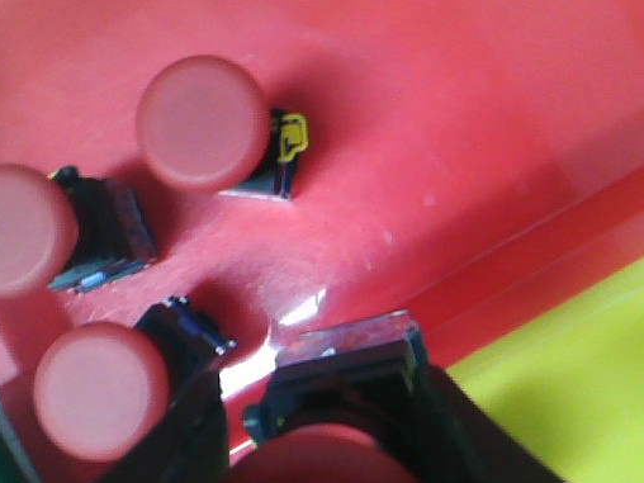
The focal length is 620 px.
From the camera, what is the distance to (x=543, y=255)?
216 millimetres

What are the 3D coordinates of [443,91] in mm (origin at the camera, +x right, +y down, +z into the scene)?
(46, -57, 241)

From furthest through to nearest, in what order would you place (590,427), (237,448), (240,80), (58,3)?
1. (58,3)
2. (590,427)
3. (237,448)
4. (240,80)

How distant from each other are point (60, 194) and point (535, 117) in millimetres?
169

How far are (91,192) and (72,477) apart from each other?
10.0 cm

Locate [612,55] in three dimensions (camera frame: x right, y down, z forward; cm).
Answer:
(10.8, -6.9, 23.6)

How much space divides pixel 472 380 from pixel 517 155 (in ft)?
0.287

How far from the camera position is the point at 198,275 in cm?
24.8

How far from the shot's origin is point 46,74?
0.256 metres

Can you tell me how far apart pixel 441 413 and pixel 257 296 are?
158 millimetres

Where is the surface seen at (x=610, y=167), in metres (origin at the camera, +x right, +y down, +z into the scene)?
(0.107, -0.027, 0.235)

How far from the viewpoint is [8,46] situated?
0.847 feet

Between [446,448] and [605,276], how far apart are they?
0.462ft

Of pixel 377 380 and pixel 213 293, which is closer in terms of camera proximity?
pixel 377 380

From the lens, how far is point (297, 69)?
246 millimetres

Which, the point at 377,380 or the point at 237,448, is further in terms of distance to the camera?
the point at 237,448

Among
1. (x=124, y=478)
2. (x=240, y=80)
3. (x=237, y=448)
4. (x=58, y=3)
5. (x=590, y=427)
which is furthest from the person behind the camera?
(x=58, y=3)

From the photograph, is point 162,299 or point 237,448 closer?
point 237,448

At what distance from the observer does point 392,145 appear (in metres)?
0.242

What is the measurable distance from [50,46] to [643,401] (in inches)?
10.58

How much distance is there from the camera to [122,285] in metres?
0.250

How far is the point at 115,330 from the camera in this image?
174 mm

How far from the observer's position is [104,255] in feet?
0.700
